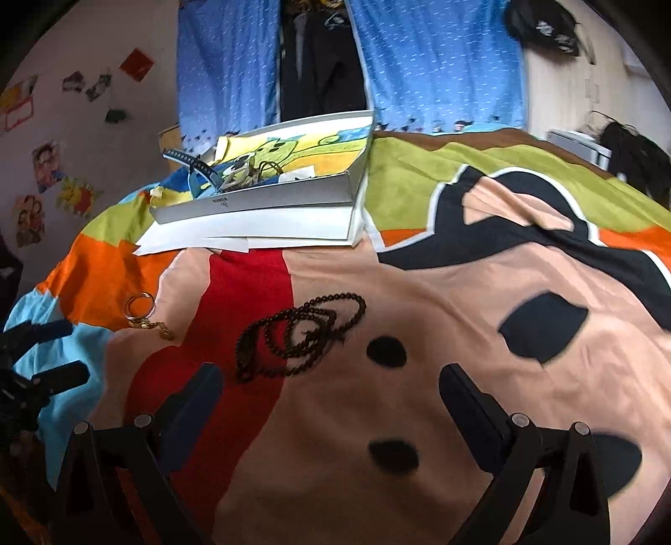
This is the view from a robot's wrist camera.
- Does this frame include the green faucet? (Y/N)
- N.
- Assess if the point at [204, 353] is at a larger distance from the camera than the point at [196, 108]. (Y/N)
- N.
